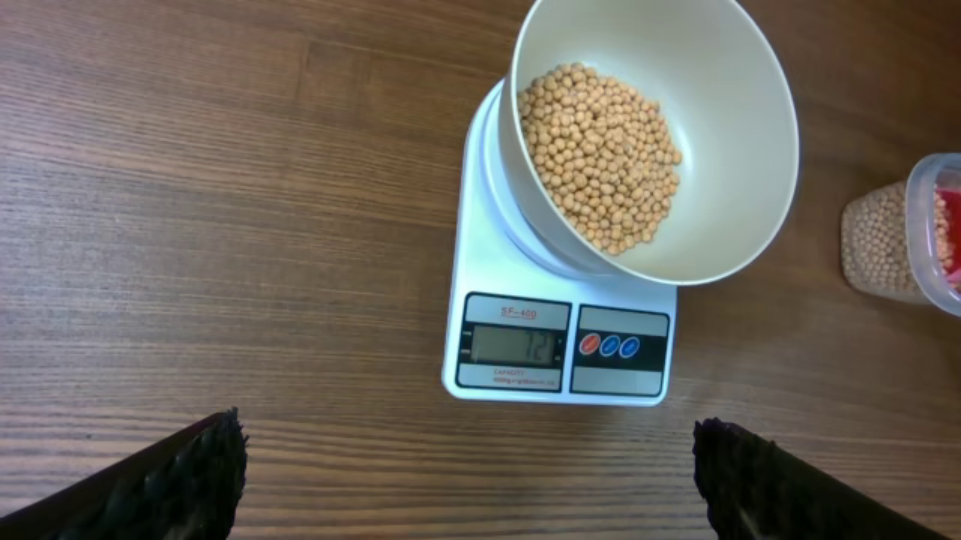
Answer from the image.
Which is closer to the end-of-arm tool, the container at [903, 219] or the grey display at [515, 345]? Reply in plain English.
Closer one's the grey display.
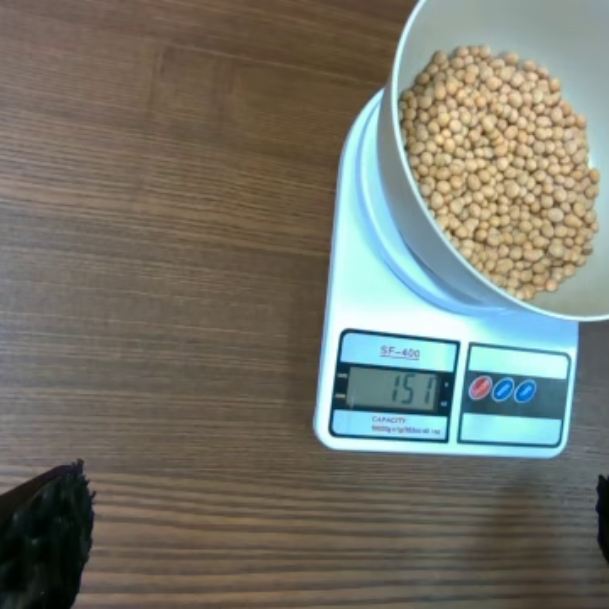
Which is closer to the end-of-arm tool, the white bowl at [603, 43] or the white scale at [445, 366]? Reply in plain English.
Closer one's the white scale.
